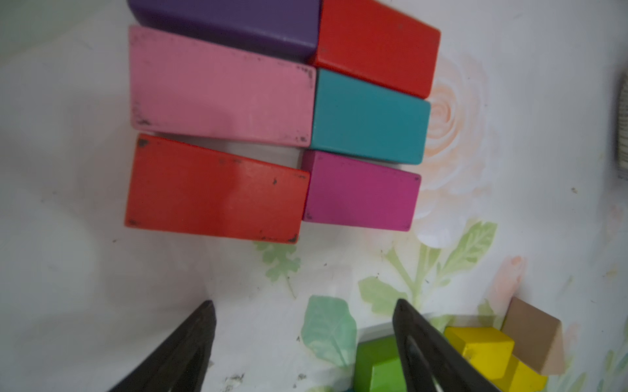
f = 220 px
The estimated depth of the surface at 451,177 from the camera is 13.9 centimeters.
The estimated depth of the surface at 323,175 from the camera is 9.4 centimeters.
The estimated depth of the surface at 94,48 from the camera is 7.3 centimeters.
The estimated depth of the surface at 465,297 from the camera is 16.3 centimeters.
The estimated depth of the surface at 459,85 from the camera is 13.1 centimeters.
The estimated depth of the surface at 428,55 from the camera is 10.5 centimeters.
